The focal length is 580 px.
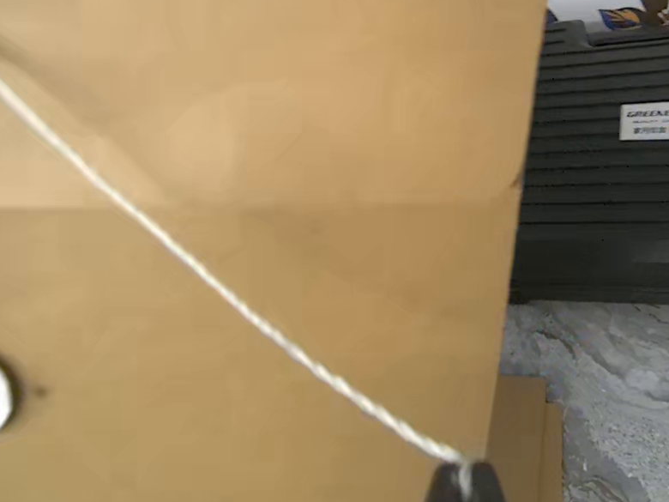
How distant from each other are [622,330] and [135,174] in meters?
0.425

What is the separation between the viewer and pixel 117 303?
14.8 cm

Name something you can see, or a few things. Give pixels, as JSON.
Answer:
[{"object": "string", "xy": [203, 274]}]

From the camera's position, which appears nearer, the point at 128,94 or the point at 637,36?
the point at 128,94

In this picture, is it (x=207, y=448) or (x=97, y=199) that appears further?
(x=207, y=448)

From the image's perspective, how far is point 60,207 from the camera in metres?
0.136

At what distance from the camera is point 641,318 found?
44.2 cm

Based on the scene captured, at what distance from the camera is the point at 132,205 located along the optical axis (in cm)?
13.3

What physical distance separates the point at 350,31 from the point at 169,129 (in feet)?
0.134

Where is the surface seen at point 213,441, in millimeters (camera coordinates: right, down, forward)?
(-29, 45, 168)

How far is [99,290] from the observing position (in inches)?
5.79

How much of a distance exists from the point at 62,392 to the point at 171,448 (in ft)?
0.095

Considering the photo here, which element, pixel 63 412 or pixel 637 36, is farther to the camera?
pixel 637 36

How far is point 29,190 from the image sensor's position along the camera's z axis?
0.135 meters

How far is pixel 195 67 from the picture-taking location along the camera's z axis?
0.117m

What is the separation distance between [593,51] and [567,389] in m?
0.305

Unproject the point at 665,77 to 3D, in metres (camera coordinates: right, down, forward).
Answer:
(0.300, -0.146, 0.461)

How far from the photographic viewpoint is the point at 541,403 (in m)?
0.449
